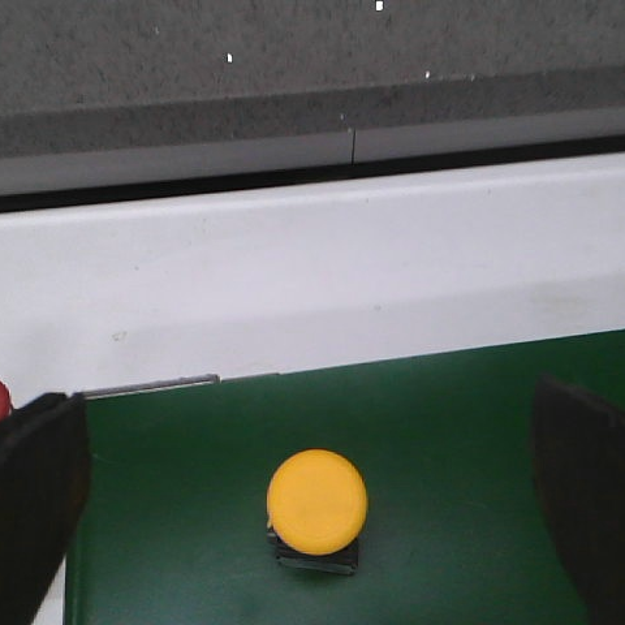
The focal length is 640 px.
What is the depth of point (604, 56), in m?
0.435
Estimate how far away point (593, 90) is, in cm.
45.1
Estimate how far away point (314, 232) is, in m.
0.479
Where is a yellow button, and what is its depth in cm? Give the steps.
Position in the image: (318, 500)
Endpoints: (280, 465), (353, 538)
Span in the image = sqrt((353 - 280)**2 + (538 - 465)**2) = 103 px
True span ~ 4.0 cm
Depth = focal length * true span / span in the image = 640 * 4.0 / 103 = 24.9 cm
